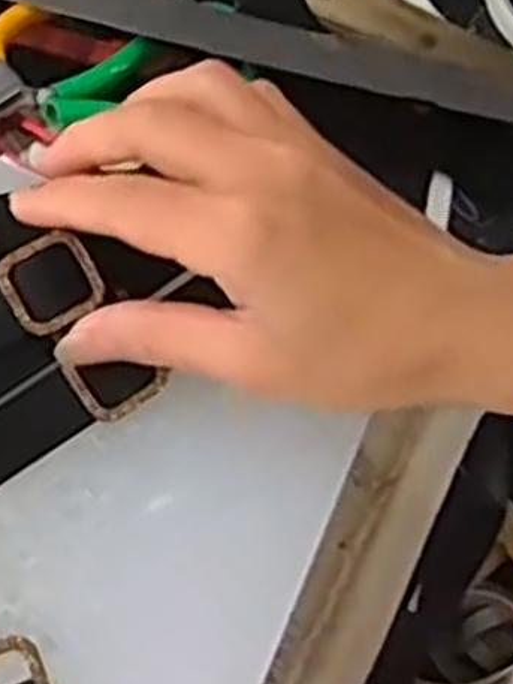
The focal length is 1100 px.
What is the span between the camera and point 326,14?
43.1 centimetres

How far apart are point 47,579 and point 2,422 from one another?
48 millimetres

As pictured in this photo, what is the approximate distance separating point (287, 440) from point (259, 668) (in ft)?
0.219

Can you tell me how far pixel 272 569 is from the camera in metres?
0.328

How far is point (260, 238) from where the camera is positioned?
28.7cm

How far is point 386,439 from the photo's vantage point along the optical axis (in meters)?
0.368

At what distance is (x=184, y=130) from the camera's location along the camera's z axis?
30.6 centimetres

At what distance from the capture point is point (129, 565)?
322 millimetres

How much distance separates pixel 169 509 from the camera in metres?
0.328

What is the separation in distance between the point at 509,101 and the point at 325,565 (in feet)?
0.615

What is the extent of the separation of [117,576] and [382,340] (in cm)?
10.5

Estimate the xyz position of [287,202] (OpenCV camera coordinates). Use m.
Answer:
(0.008, -0.036, 0.291)

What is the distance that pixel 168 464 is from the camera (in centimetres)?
33.1

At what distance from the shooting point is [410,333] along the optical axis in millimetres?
292

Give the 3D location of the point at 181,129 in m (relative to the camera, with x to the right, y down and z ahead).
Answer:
(-0.021, -0.059, 0.307)

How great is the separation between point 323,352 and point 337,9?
18.6 cm

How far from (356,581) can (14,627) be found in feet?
0.357

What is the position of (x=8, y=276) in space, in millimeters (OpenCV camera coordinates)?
(-75, -20, 328)
